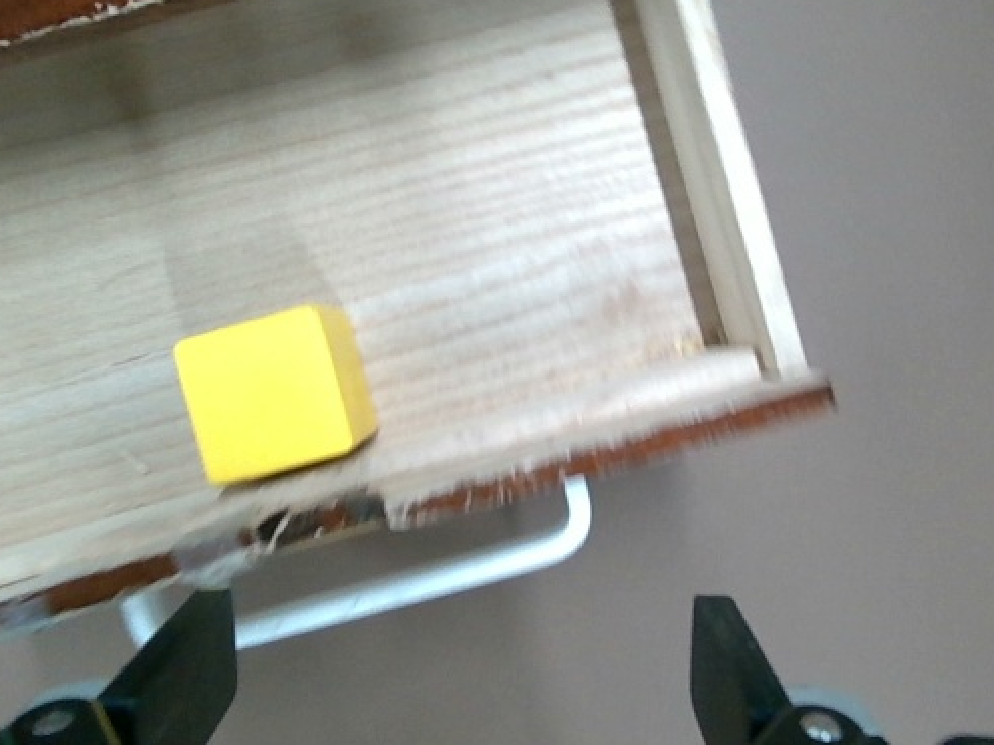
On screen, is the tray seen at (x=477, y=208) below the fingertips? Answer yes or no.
No.

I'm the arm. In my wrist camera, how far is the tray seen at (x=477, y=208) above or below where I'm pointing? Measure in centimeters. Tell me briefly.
A correction of 9.1 centimeters up.

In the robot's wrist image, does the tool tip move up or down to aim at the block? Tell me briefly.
Move up in the image.

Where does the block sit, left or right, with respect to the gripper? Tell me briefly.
Going by the photo, left.

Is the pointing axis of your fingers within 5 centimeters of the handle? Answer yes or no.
yes

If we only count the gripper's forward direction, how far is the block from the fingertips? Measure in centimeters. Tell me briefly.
About 9.1 centimeters.

